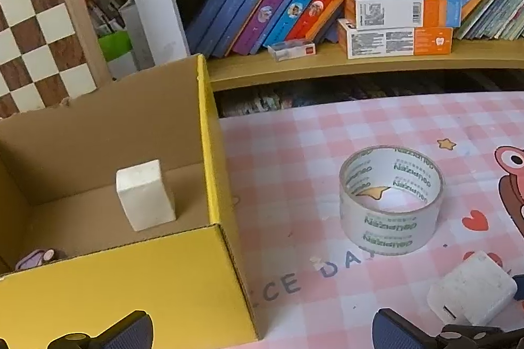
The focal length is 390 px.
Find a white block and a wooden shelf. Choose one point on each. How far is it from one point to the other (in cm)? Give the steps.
White block: at (146, 194), depth: about 31.1 cm
Wooden shelf: at (393, 64), depth: about 43.7 cm
Offset across the image: about 31.4 cm
Depth offset = 43.7 - 31.1 = 12.6 cm
Distance = sqrt(offset across the image^2 + depth offset^2) = sqrt(31.4^2 + 12.6^2) = 33.8 cm
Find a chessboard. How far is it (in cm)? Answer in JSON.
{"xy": [15, 20], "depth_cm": 25.6}
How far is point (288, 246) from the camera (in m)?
0.309
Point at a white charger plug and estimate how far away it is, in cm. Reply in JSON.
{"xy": [470, 289], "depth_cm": 22.4}
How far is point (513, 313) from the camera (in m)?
0.233
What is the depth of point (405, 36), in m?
0.420
